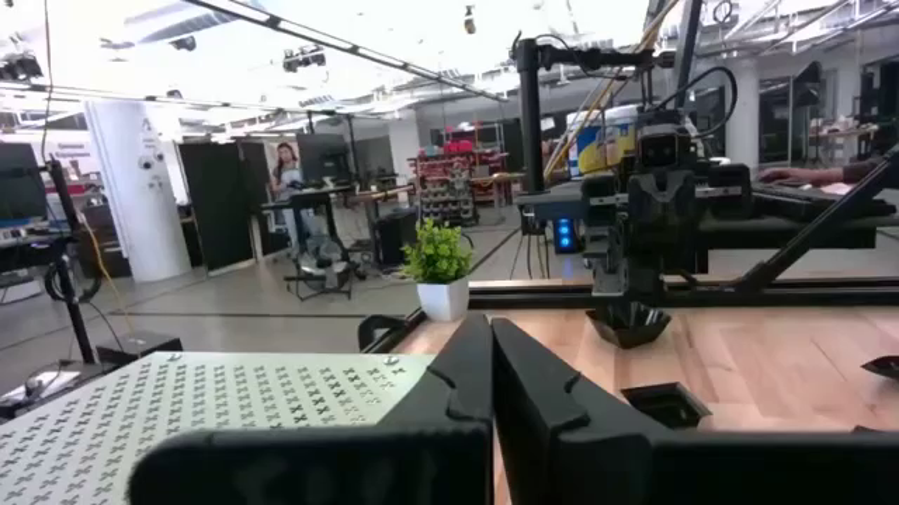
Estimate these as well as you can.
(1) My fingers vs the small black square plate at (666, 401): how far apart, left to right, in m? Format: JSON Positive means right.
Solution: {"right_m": 0.175}
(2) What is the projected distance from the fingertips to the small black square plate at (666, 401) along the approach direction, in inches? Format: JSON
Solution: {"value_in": 9.2}
